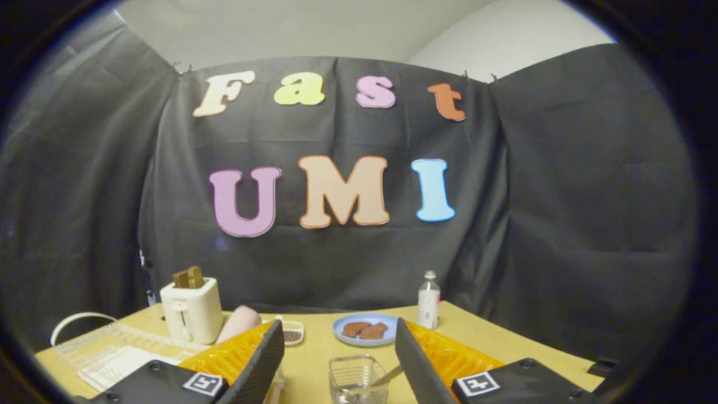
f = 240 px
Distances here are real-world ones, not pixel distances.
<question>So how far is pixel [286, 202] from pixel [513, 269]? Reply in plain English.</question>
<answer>1133 millimetres</answer>
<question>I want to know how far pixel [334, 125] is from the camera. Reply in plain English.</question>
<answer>It's roughly 1047 millimetres from the lens.</answer>
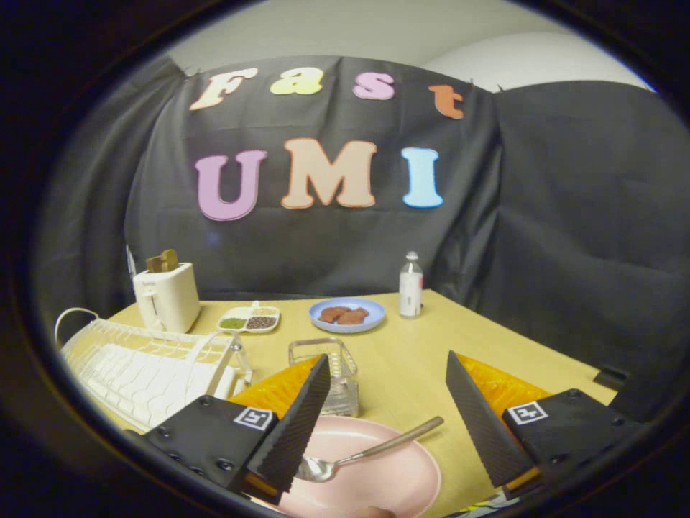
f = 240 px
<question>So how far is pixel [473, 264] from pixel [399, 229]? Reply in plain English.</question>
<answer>412 millimetres</answer>
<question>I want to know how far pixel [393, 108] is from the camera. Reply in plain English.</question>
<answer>It's roughly 892 millimetres from the lens.</answer>
